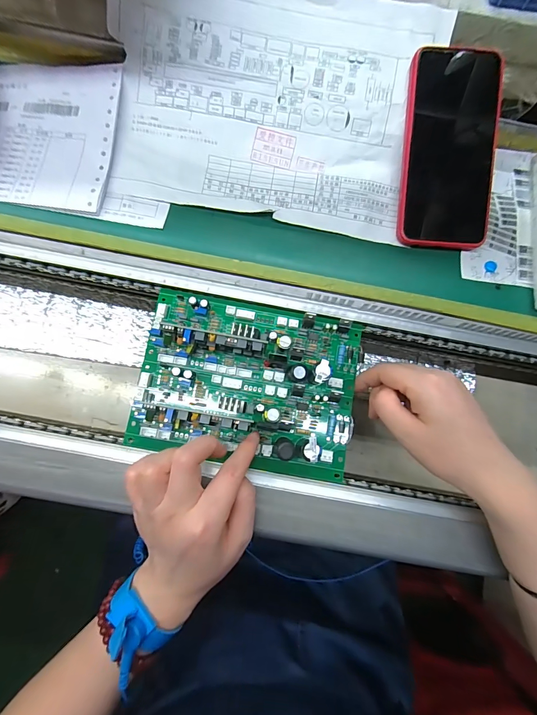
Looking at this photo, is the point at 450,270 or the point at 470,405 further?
the point at 450,270

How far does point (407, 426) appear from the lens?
249 millimetres

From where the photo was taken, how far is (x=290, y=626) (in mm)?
334

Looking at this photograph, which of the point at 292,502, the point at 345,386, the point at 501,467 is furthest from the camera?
the point at 345,386

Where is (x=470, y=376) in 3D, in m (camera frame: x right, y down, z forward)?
(0.229, 0.021, 0.395)

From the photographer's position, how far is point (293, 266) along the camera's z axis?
29.9cm

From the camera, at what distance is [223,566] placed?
0.24 meters

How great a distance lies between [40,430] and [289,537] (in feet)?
0.71

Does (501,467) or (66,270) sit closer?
(501,467)

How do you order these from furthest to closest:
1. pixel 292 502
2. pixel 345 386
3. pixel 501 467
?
pixel 345 386 → pixel 292 502 → pixel 501 467

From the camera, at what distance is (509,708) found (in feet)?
1.73

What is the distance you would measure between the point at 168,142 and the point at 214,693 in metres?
0.46

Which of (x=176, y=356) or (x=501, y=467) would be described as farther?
(x=176, y=356)

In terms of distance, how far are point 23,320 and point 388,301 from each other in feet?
1.25

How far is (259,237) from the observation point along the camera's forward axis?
0.30 m

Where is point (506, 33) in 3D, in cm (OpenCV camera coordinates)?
(22.2, -30.2, 32.5)

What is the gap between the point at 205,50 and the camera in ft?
0.99

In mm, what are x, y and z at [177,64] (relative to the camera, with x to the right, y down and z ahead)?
(-79, -255, 303)

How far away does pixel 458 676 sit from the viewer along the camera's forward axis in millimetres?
566

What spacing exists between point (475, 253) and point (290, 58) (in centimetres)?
23.7

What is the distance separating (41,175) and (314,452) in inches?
12.81

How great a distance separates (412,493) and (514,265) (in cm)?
22.1

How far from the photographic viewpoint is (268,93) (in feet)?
1.00
